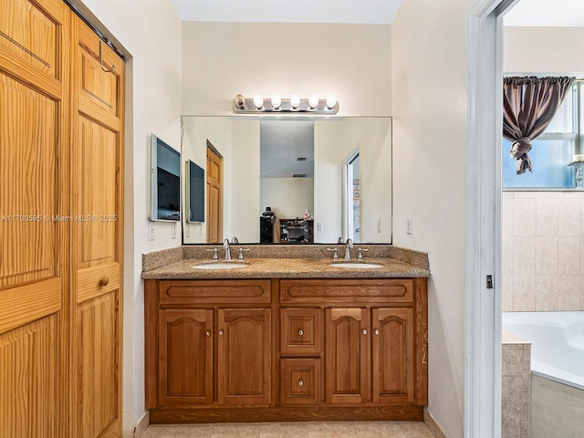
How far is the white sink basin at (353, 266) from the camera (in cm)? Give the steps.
Endpoints: (329, 264), (383, 266)
True span ≈ 37.8 cm
Span in the image = √((383 - 329)² + (266 - 264)²) = 54 px
Focal length ≈ 340 px
Depth = focal length · true span / span in the image = 340 · 37.8 / 54 = 238.0 cm
